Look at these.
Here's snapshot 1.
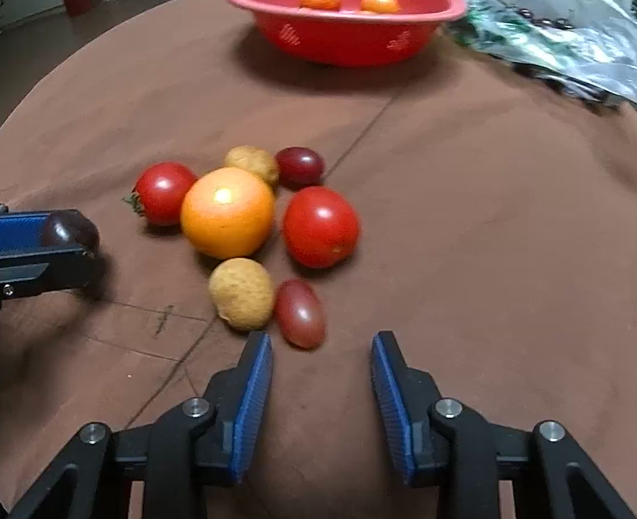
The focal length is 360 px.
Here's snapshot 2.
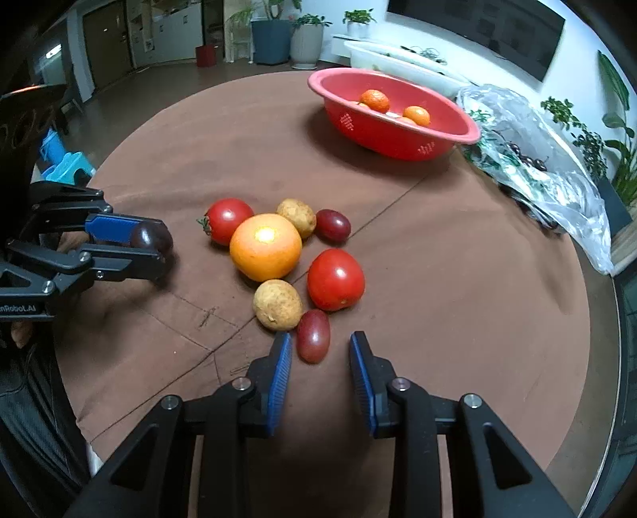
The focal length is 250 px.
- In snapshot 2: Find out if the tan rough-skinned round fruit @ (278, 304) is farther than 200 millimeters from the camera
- No
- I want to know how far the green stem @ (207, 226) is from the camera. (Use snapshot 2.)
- 135 millimeters, roughly.
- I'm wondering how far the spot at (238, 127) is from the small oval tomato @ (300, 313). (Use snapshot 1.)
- About 134 millimeters.
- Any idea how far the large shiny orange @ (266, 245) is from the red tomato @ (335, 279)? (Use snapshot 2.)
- That's roughly 39 millimeters.
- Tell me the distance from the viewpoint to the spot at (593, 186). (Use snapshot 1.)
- Around 183 millimeters.
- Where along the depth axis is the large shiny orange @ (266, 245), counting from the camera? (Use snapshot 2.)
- Approximately 119 millimeters.
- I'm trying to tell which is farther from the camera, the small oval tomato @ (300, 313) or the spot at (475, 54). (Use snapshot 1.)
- It would be the spot at (475, 54).
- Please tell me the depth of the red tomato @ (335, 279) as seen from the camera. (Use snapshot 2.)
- 121 millimeters from the camera.
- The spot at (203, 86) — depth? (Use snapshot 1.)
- 231 millimeters from the camera.
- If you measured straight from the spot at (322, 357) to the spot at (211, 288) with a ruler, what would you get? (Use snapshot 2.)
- Roughly 77 millimeters in a straight line.
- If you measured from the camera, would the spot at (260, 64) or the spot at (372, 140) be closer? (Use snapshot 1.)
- The spot at (372, 140), by the look of it.
